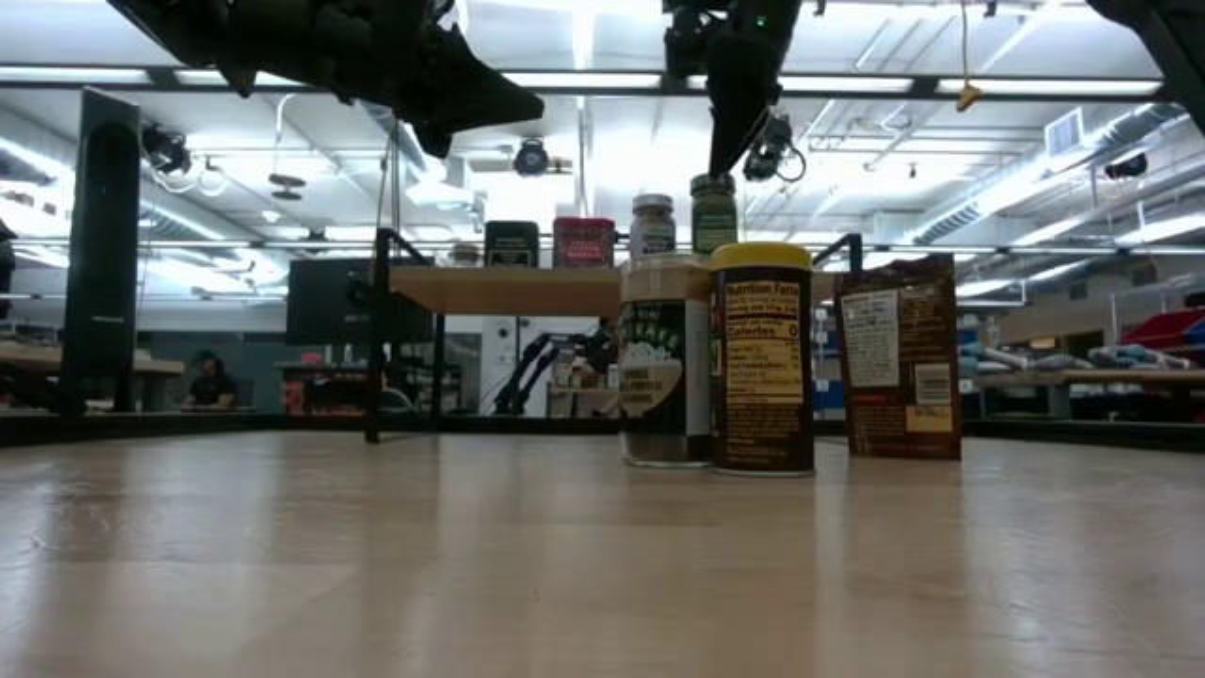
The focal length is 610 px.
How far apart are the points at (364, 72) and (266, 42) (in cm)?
6.4
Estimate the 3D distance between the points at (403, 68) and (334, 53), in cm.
8.0
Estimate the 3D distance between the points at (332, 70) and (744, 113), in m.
0.338
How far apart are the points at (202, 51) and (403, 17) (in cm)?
18.6
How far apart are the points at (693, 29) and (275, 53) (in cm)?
34.1
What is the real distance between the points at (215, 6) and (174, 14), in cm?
2.7
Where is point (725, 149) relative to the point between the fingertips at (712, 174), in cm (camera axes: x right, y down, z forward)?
0.6, -1.4, -3.3
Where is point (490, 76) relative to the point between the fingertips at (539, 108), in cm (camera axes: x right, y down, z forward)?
-3.3, -1.6, -1.9
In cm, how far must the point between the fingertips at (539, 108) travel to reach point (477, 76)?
4.9
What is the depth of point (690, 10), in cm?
54.8
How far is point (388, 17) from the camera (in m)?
0.349
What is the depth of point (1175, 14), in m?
0.412
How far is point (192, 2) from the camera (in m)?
0.399
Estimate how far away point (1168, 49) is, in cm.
42.4
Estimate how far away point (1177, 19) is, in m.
0.411
